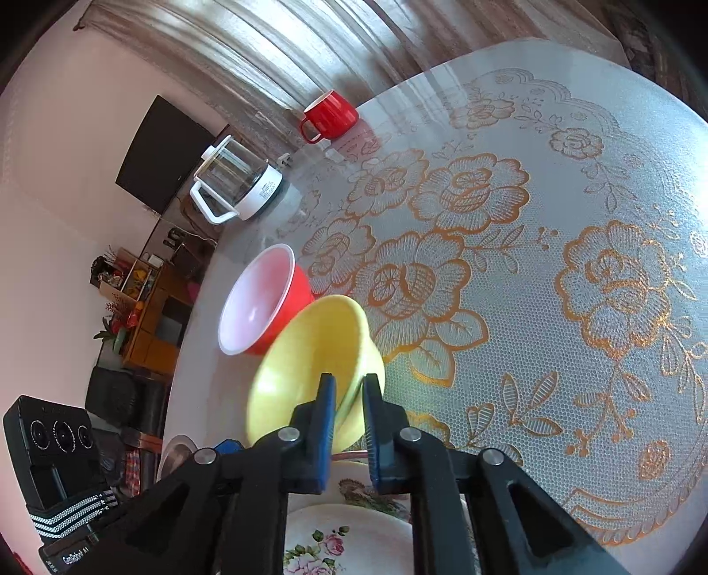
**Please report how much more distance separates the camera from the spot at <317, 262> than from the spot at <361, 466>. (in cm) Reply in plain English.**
About 18.1 cm further away.

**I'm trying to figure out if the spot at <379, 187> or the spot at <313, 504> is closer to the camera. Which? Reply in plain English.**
That's the spot at <313, 504>.

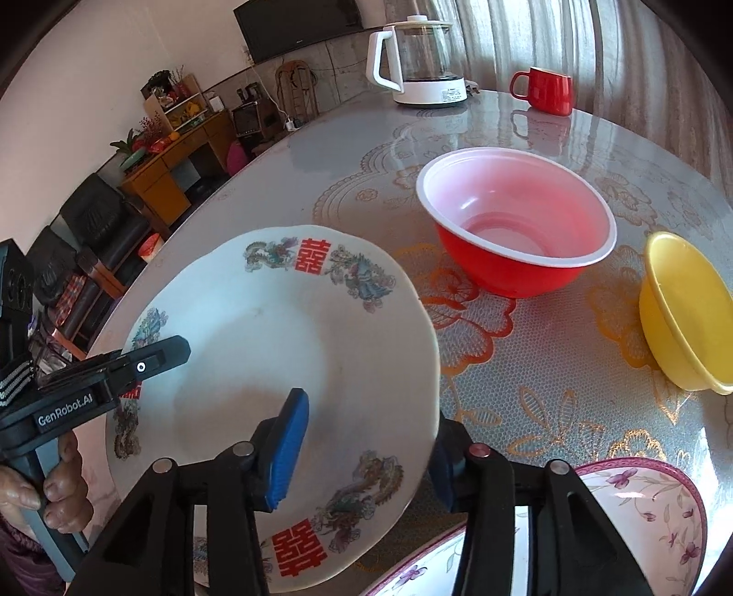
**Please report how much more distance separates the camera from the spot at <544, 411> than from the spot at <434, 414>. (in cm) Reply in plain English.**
About 2.0 cm further away.

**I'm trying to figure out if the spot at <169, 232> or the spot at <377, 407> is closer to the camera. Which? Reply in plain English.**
That's the spot at <377, 407>.

